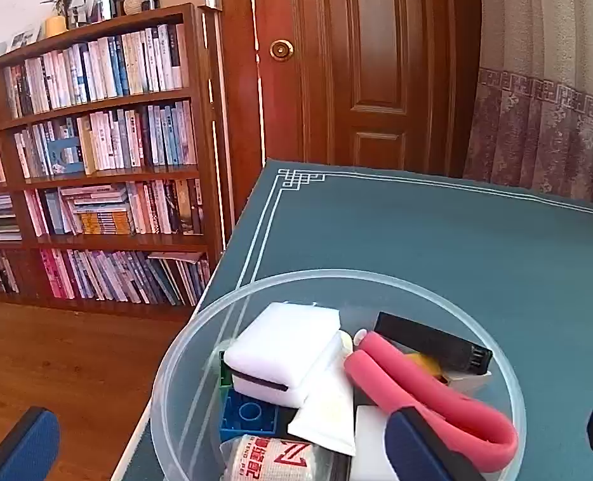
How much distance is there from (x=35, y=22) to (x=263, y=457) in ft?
5.37

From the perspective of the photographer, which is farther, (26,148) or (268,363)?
(26,148)

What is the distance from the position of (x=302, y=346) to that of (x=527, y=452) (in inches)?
6.81

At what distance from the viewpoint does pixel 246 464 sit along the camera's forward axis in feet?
0.52

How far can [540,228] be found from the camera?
1.599 ft

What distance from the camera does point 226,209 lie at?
1.30 m

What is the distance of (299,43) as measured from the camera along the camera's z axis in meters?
1.13

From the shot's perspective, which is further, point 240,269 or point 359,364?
point 240,269

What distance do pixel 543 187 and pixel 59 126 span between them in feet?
4.70

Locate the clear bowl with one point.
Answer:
(179, 473)

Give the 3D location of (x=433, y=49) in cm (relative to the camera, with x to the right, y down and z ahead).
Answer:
(46.4, -62.3, 110.9)

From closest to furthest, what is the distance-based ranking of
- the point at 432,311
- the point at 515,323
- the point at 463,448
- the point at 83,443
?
the point at 463,448 < the point at 432,311 < the point at 515,323 < the point at 83,443

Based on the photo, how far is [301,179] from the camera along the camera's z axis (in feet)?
1.94

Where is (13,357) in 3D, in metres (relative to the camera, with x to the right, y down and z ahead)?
(-1.061, 0.421, 1.141)

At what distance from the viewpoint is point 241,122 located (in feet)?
4.19

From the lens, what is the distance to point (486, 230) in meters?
0.46

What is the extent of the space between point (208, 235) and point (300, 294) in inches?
40.31

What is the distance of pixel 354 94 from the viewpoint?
119.3 cm
